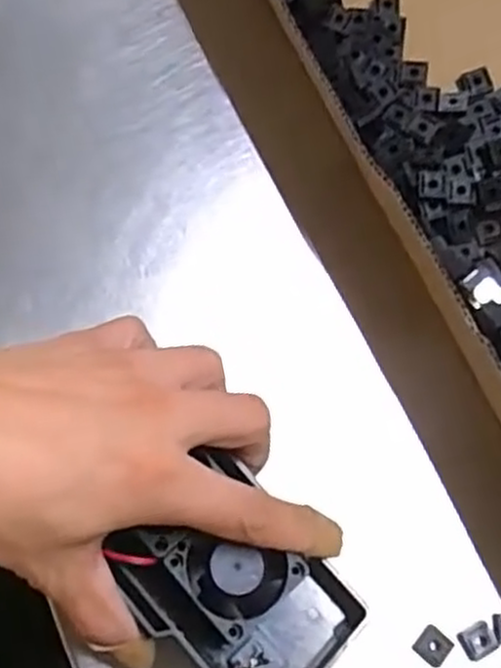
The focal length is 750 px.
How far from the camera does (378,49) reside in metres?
0.382

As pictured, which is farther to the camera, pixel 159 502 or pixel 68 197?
pixel 68 197

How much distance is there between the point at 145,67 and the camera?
38.1 centimetres

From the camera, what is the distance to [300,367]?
35.9 centimetres

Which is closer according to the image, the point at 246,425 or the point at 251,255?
the point at 246,425

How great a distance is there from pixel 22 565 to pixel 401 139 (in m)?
0.259

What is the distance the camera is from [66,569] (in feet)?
0.807

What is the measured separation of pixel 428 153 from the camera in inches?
14.51

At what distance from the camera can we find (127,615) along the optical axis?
26.2 centimetres

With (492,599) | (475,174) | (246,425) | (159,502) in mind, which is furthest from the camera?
(475,174)

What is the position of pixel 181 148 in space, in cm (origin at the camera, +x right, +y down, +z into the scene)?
(-3.4, -9.1, 37.3)

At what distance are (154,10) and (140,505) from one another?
0.880 ft

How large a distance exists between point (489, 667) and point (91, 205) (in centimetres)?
26.8

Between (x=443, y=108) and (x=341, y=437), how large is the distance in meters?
0.166

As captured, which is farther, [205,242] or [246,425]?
[205,242]

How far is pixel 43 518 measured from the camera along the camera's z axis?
0.755ft

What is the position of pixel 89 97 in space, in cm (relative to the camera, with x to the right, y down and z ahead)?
(-7.9, -11.5, 36.9)

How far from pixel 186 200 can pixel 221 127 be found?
0.043 meters

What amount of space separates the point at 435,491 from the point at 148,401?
0.155m

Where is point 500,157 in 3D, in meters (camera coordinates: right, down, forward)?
(0.118, -0.083, 0.364)

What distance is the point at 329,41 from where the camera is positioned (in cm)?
38.2

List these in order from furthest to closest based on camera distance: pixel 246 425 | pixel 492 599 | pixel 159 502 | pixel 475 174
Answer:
1. pixel 475 174
2. pixel 492 599
3. pixel 246 425
4. pixel 159 502

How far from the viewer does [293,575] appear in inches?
10.85
